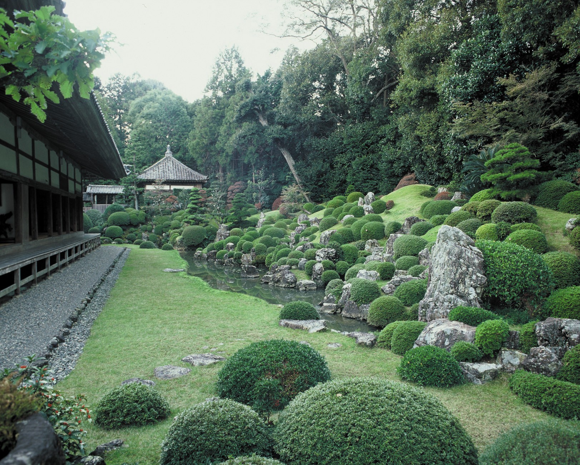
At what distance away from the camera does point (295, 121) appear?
32.7 m

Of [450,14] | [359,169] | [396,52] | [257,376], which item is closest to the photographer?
[257,376]

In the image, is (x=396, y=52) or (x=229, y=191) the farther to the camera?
(x=229, y=191)

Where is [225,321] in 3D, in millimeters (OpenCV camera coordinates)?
(-1595, 2187, 8922)

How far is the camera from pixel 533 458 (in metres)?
2.45

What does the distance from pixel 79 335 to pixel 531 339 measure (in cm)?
826

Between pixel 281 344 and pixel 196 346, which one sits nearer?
pixel 281 344

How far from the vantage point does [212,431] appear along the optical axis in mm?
3008

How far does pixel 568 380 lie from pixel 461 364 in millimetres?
1336

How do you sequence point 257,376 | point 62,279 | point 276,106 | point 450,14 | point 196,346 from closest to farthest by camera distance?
1. point 257,376
2. point 196,346
3. point 62,279
4. point 450,14
5. point 276,106

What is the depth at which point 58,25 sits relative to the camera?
2.04 m

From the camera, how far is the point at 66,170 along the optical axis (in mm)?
15852

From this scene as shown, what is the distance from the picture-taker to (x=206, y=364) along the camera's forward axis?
19.3 feet

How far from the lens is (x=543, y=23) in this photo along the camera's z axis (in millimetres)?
11969

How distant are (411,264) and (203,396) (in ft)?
29.3

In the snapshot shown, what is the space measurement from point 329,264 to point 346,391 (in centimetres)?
1233

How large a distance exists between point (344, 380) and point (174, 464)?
1607 millimetres

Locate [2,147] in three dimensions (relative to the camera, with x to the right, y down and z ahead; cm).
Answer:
(-709, -208, 890)

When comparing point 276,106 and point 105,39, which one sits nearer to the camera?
point 105,39

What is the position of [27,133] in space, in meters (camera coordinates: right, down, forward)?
(-7.88, -2.97, 10.84)

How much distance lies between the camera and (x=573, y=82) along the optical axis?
476 inches

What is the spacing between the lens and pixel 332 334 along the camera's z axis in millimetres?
8078

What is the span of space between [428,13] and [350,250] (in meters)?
13.3
